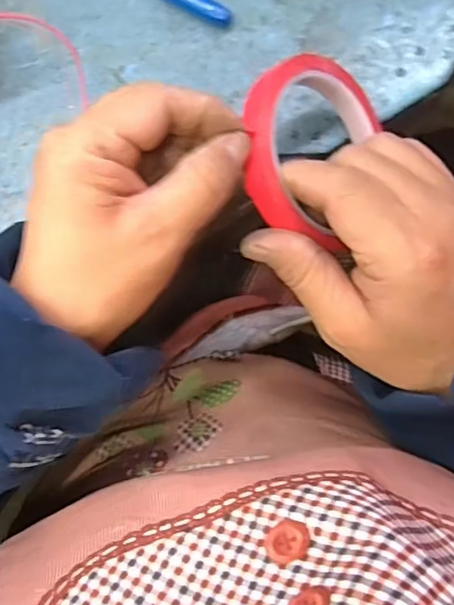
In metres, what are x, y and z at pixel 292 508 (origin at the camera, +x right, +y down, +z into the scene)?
(0.024, 0.077, 0.221)

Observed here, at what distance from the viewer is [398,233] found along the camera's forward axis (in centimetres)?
25.1

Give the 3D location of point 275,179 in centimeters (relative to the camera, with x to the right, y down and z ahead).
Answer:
(2.2, -5.6, 27.4)

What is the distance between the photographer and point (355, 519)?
20.7 cm

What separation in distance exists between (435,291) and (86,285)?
14.7 cm

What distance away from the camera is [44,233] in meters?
0.239

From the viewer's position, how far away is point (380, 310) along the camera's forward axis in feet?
0.880

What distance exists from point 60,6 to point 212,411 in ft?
0.880

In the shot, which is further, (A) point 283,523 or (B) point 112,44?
(B) point 112,44

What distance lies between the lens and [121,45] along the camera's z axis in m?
0.355

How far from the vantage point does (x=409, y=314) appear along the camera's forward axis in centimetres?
26.5

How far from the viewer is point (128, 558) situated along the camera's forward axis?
225mm

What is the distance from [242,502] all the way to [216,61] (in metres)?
0.252

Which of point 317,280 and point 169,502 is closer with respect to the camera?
point 169,502

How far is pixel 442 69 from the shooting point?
0.344 meters

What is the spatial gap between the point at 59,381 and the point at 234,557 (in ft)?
0.325

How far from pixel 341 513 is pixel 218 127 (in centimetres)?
16.7

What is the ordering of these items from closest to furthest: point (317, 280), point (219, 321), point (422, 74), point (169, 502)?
1. point (169, 502)
2. point (317, 280)
3. point (422, 74)
4. point (219, 321)

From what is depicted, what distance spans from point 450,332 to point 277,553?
126 mm

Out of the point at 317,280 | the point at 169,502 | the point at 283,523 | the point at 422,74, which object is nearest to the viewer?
the point at 283,523

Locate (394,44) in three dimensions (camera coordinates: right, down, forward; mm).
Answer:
(93, -145, 345)

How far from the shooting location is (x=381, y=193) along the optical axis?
255 mm

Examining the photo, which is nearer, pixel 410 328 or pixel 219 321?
pixel 410 328
